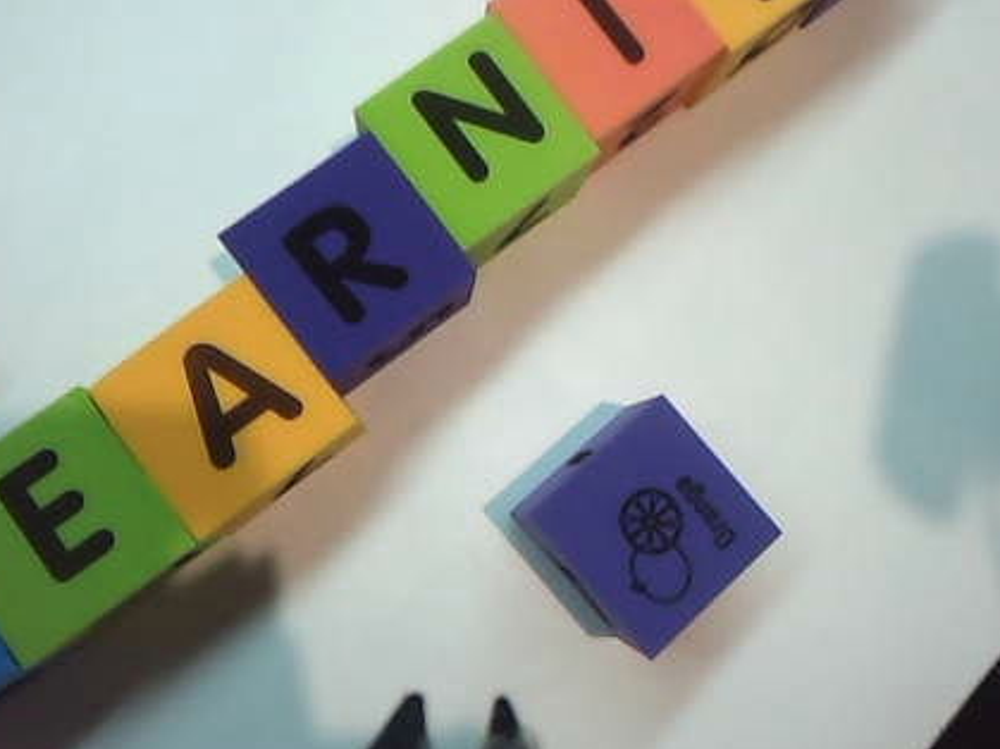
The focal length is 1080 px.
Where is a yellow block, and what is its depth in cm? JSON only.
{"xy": [220, 404], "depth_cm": 28.3}
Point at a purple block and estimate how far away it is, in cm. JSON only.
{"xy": [645, 518], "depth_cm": 29.4}
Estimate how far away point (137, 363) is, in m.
0.282
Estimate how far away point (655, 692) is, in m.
0.337
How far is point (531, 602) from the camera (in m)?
0.337
